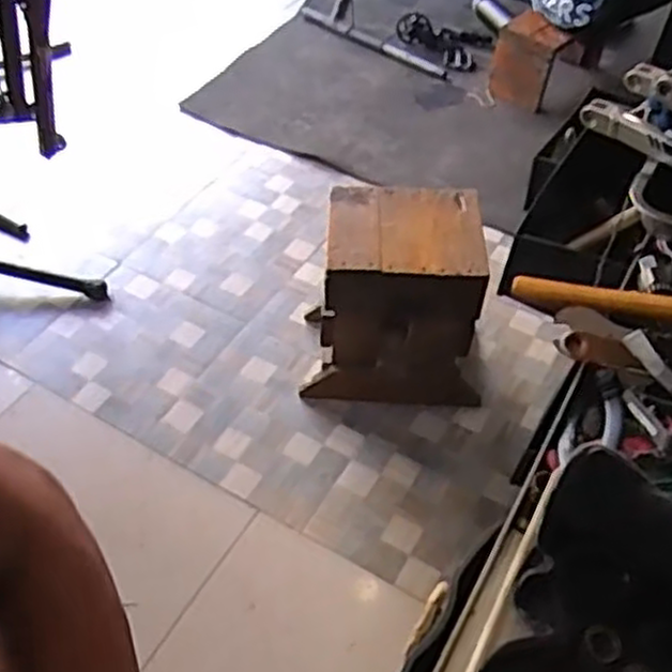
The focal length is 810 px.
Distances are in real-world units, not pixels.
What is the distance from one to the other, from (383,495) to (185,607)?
0.435m

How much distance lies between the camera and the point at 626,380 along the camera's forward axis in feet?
2.411

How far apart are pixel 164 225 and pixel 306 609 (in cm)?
110.2

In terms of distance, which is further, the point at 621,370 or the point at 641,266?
the point at 641,266

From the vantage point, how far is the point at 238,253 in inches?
81.74

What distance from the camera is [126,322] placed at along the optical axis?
1897mm

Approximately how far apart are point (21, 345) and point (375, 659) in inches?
41.08

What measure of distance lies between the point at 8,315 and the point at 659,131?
1580 millimetres

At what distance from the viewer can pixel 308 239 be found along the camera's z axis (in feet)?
6.919

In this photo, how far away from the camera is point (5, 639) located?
1.256 ft

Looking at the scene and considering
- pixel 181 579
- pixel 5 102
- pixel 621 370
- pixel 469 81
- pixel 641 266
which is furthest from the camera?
pixel 469 81

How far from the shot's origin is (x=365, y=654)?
1.384 metres

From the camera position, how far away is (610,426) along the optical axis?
0.711 metres

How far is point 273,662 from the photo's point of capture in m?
1.402

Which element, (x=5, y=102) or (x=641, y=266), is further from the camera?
(x=5, y=102)

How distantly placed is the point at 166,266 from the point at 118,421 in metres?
0.473

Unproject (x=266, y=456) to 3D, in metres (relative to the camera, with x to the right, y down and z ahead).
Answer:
(-0.143, 0.248, 1.688)

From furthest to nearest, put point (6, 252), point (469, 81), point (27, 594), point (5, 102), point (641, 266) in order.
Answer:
point (469, 81) → point (6, 252) → point (5, 102) → point (641, 266) → point (27, 594)

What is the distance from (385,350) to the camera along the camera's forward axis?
1.691 meters

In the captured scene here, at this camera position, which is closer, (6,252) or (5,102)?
(5,102)

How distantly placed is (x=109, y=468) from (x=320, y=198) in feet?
3.113

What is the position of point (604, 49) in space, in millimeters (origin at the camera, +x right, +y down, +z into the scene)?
(834, -892, 2538)

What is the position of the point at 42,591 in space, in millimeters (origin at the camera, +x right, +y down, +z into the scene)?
(-137, 119, 379)
